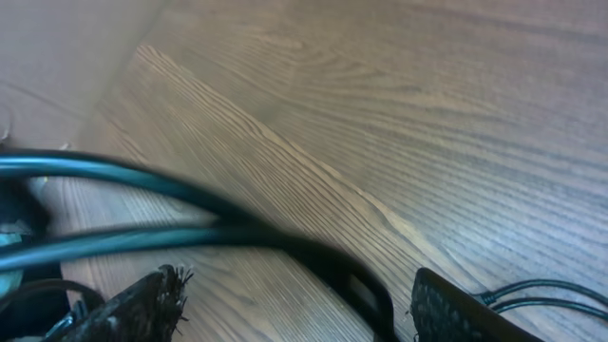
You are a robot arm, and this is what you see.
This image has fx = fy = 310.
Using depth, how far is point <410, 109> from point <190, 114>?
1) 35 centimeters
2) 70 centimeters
1) 35 centimeters
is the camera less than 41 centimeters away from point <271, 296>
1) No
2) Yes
2) Yes
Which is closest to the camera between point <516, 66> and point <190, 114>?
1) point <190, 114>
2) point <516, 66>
2) point <516, 66>
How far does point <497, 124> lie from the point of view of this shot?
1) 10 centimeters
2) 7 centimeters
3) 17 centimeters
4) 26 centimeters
4) 26 centimeters
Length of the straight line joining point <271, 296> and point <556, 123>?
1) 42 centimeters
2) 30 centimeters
2) 30 centimeters
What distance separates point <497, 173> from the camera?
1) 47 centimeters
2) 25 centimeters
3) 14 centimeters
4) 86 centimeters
2) 25 centimeters
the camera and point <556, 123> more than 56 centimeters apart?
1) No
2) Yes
1) No
